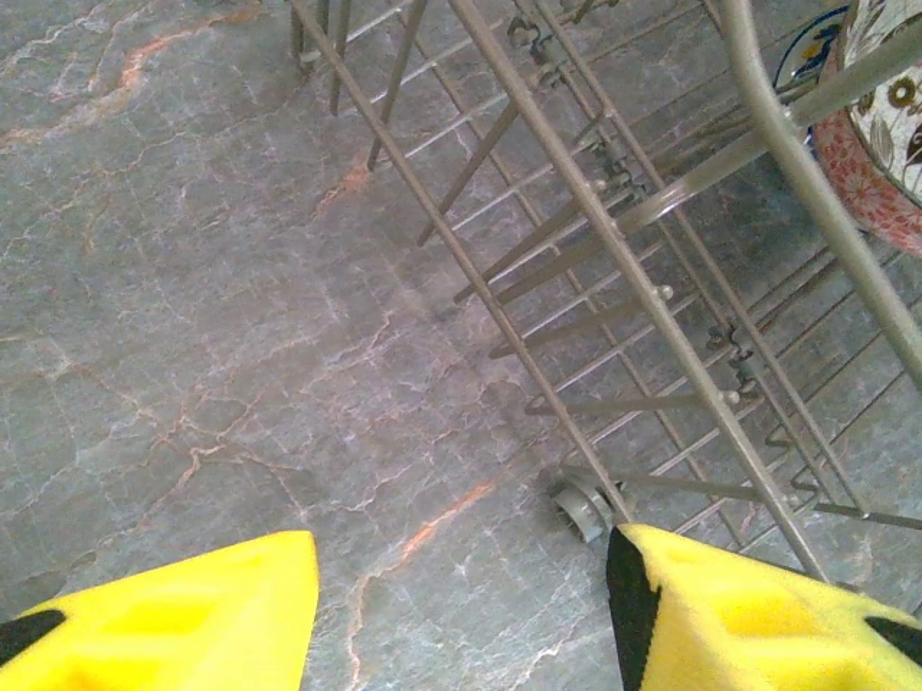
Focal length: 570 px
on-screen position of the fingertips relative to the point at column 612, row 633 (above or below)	above
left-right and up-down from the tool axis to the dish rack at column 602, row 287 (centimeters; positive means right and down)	+8, +3
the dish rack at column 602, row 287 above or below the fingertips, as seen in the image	above
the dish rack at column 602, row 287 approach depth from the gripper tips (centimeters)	23
